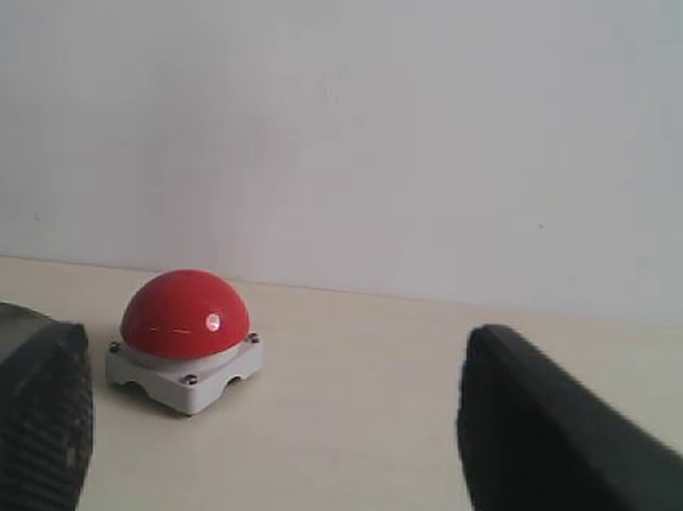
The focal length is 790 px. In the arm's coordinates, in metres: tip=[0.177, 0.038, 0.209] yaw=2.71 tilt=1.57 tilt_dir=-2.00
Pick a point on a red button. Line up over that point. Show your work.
Red button: at (185, 316)
Where the gripper would land: below the image
Offset right in the image ≈ -0.054 m
Offset up in the image ≈ 0.357 m
Image right, in the arm's axes = (cos(yaw), sin(yaw)) = (cos(2.71), sin(2.71)) = (-0.908, 0.418)
Image up, in the arm's axes = (-sin(yaw), cos(yaw)) = (-0.418, -0.908)
Move = offset right × image right + offset up × image up = -0.054 × (-0.908, 0.418) + 0.357 × (-0.418, -0.908) = (-0.100, -0.347) m
Target = tip + move = (0.177, 0.038) + (-0.100, -0.347) = (0.077, -0.309) m
Length of the move = √((-0.100)² + (-0.347)²) = 0.361 m
Lined up to begin with (within 0.02 m)? 0.361 ≥ 0.02, so no
